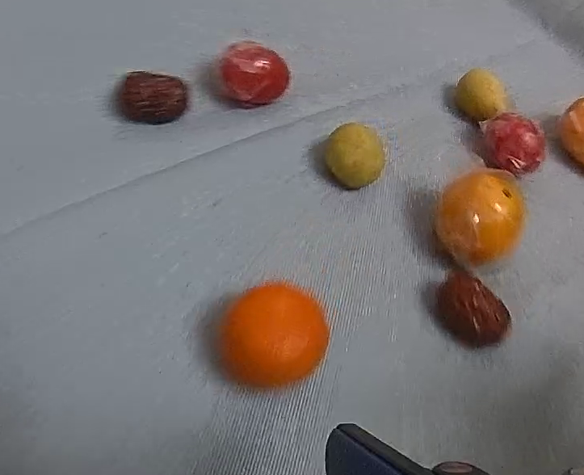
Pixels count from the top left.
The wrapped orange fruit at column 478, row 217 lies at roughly 23.0 cm from the camera.
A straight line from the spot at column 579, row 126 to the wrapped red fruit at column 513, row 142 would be 5.3 cm long.
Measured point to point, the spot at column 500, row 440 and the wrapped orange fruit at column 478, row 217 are 8.5 cm apart.
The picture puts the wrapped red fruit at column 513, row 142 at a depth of 27.1 cm.
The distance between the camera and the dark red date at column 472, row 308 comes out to 22.6 cm.
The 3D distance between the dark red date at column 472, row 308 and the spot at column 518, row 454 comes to 5.9 cm.
